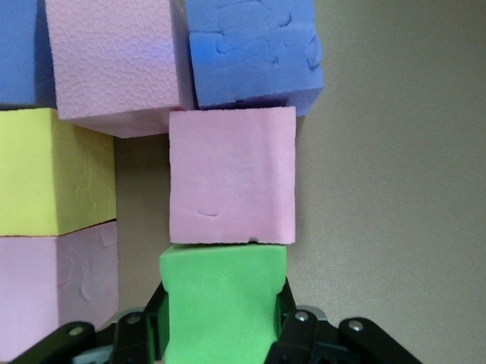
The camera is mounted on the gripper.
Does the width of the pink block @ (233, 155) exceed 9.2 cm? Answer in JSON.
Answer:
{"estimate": false}
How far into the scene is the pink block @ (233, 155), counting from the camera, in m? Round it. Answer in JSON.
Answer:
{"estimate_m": 0.14}
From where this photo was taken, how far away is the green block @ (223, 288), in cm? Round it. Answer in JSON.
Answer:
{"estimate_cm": 14}
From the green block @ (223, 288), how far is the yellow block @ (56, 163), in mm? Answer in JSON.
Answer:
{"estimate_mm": 104}
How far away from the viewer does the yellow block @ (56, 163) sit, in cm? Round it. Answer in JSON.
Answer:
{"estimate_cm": 15}
